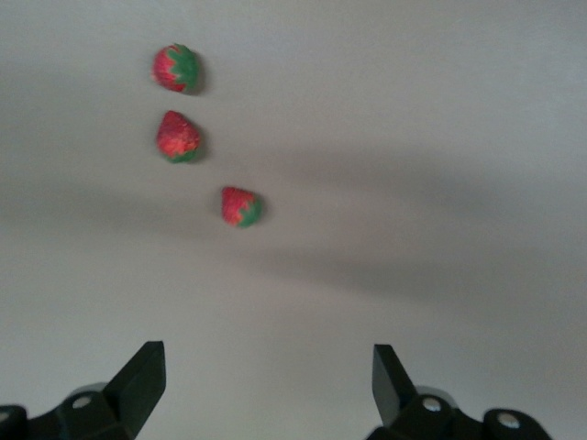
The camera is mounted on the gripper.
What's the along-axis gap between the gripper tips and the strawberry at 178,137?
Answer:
11.4 cm.
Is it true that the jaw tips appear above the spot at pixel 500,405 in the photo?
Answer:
Yes.
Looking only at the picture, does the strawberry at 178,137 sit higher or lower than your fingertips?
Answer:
Higher.
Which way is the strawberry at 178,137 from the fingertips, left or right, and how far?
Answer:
Left: 7.6 cm.
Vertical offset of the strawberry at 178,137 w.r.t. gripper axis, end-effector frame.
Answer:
Up: 11.0 cm.
